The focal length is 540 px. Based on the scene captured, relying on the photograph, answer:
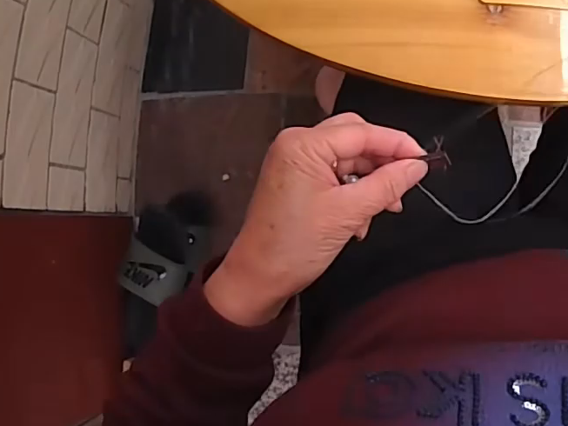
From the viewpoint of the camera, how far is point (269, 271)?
265mm

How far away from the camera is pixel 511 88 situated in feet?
1.208

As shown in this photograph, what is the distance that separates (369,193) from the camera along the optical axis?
27.1 centimetres

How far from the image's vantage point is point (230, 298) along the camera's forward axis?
0.271 metres

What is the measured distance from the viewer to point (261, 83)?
0.949m

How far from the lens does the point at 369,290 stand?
353mm

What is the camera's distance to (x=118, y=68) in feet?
3.023

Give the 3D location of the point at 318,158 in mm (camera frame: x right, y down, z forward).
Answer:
(17, -28, 268)

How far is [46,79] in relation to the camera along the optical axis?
710mm

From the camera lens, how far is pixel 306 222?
26.4 centimetres
